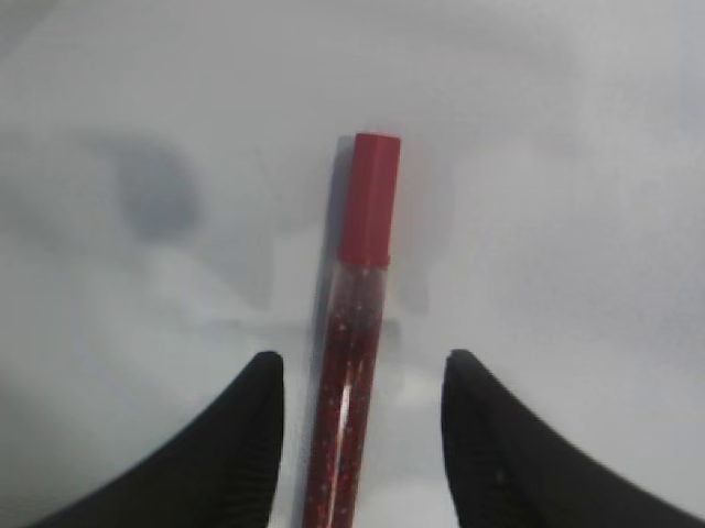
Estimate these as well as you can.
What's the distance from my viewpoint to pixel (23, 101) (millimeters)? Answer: 147
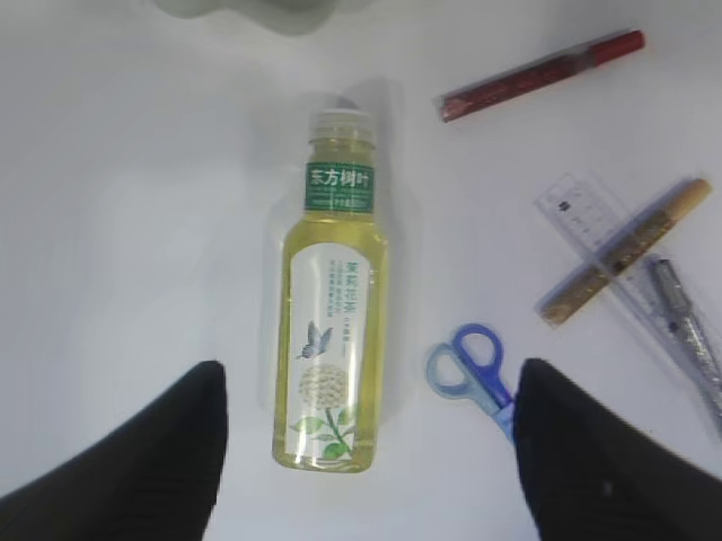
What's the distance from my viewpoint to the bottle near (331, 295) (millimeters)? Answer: 301
